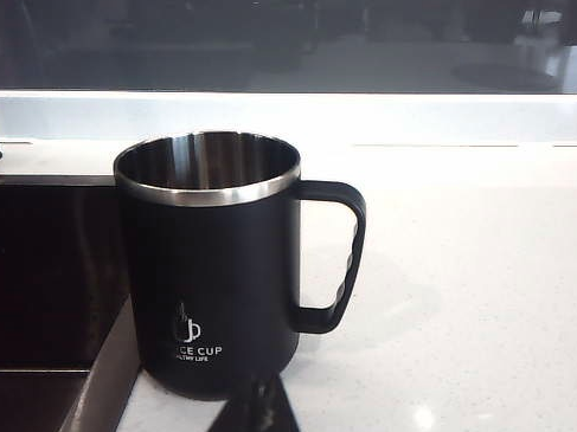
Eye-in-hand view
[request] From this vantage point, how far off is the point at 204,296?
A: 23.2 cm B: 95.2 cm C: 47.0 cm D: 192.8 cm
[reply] A
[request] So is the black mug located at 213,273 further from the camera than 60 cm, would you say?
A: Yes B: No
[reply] B
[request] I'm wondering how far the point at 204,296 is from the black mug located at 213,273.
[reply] 1.2 cm
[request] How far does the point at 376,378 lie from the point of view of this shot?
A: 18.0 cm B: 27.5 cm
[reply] B
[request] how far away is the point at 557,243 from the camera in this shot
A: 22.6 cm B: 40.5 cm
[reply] B
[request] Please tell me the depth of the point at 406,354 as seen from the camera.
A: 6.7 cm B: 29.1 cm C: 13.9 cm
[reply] B
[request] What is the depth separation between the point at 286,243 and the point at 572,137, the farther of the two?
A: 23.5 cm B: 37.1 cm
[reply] B
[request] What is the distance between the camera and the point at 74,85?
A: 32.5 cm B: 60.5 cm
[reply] B
